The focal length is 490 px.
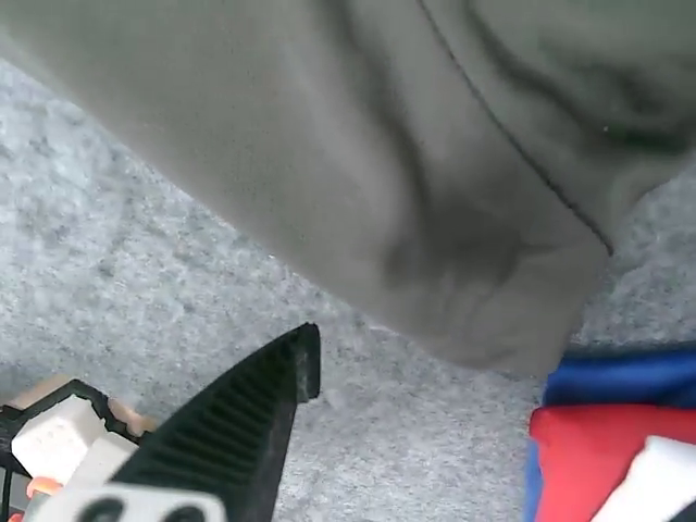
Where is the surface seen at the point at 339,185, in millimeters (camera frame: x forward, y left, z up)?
(159, 6, 25)

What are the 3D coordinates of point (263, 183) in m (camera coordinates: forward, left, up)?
(0.164, 0.032, 0.026)

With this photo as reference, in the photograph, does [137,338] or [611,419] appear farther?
[137,338]

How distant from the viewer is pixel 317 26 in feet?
0.44

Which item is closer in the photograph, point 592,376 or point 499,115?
point 499,115

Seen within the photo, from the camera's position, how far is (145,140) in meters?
0.16

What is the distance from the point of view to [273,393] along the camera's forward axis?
10.4 cm

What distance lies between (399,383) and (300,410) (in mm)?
52

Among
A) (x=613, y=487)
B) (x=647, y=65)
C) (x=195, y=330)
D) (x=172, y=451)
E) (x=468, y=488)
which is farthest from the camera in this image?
(x=468, y=488)

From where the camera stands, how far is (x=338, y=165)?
0.15 metres

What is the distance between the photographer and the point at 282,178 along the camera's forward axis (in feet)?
0.53

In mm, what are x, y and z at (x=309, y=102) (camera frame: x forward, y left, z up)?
(146, 15, 47)

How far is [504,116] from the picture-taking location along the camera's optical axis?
13.9 centimetres

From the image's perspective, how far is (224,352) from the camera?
21.3 centimetres

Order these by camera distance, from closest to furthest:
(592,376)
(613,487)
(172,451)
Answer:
1. (172,451)
2. (613,487)
3. (592,376)

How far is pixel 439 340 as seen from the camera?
18.9cm

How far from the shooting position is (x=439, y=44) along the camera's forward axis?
131 millimetres

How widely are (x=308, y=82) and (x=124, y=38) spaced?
0.06m

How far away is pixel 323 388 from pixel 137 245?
0.320 feet

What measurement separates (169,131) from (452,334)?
12.2 cm

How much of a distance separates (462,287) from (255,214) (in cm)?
7.7

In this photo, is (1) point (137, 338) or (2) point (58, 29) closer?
(2) point (58, 29)

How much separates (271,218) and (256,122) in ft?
0.11
